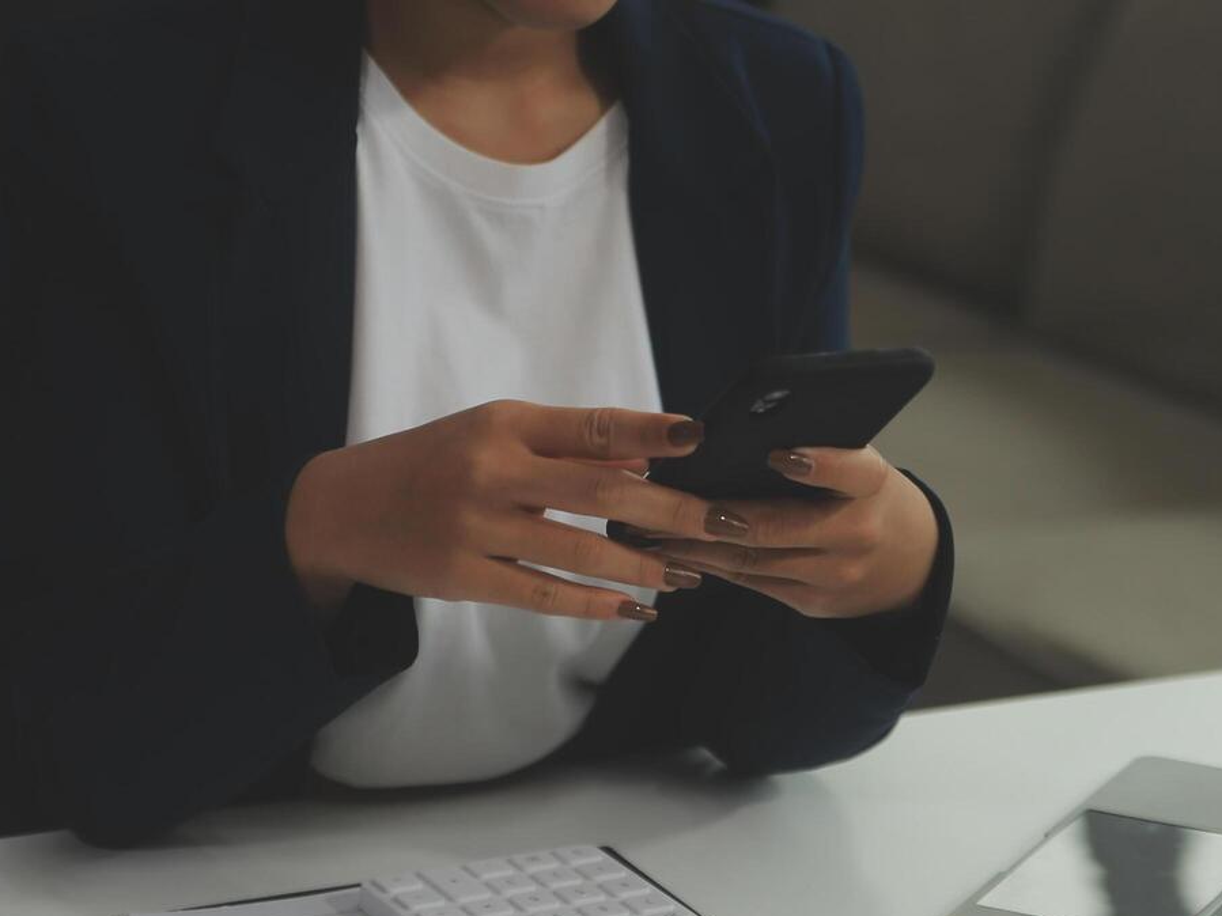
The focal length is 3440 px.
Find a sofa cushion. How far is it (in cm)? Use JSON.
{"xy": [1112, 503], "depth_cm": 303.6}
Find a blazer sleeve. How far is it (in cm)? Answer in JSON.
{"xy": [135, 536], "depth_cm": 156.8}
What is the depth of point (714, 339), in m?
1.723
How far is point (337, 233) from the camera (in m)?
1.617
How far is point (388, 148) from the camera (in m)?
1.646
